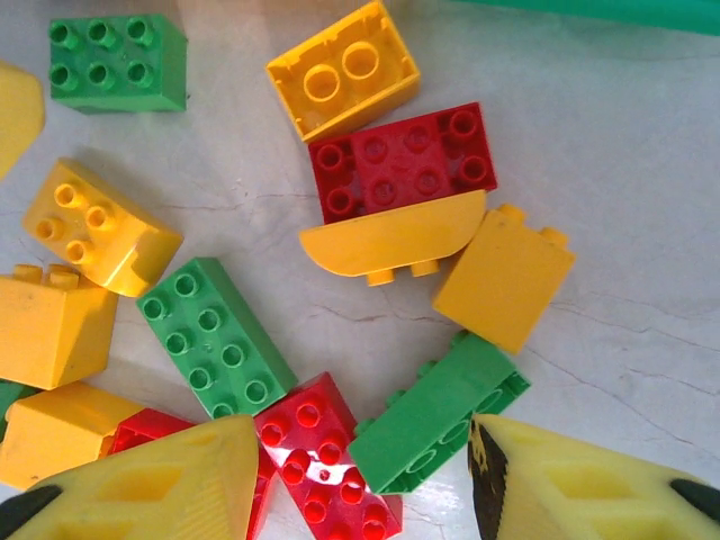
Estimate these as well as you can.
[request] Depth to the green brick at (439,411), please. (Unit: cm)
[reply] Depth: 15 cm.
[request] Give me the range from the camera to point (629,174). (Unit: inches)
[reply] 7 in, roughly.
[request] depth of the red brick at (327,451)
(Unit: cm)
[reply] Roughly 16 cm.
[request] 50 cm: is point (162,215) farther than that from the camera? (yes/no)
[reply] no
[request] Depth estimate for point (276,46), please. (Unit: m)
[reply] Roughly 0.18 m from the viewpoint.
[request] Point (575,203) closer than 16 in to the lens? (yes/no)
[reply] yes
